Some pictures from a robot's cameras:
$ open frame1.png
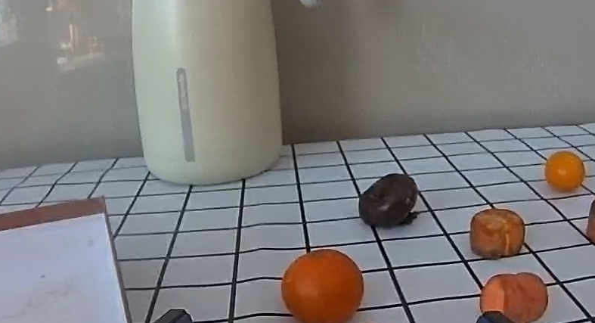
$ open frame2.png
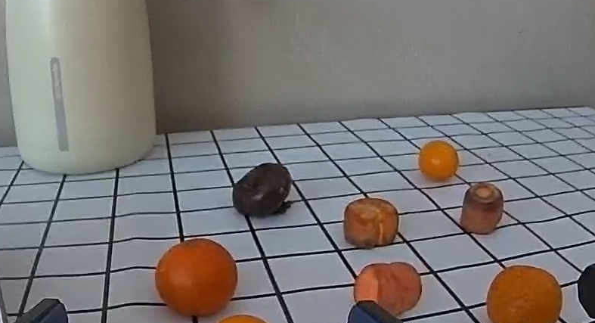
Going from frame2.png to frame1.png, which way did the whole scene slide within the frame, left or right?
right
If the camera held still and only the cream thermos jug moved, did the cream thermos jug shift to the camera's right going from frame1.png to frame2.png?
no
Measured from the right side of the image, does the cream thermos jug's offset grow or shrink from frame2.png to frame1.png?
shrink
